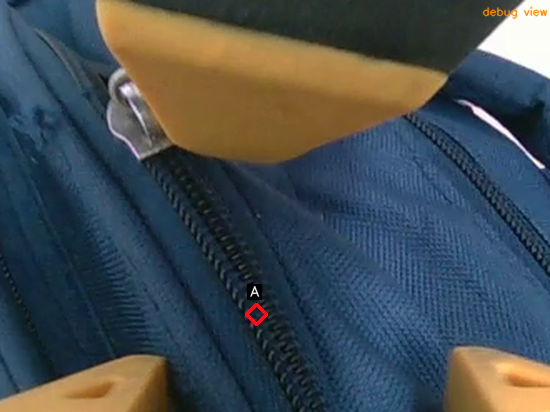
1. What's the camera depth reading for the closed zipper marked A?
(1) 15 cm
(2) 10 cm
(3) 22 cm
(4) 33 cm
(2) 10 cm
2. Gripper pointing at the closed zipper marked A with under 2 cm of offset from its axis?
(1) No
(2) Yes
(2) Yes
